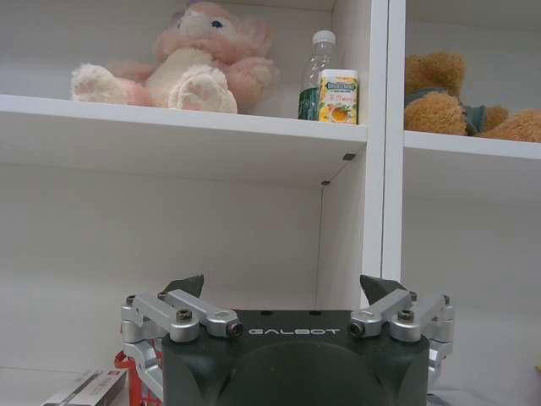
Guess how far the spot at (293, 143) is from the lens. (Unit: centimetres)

35.6 centimetres

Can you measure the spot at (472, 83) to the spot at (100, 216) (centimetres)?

70.7 centimetres

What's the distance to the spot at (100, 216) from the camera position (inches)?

21.8 inches

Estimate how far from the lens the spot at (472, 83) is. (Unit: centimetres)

60.9 centimetres

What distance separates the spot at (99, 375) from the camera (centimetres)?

45.3 centimetres

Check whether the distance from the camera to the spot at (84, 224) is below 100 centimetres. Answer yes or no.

Yes

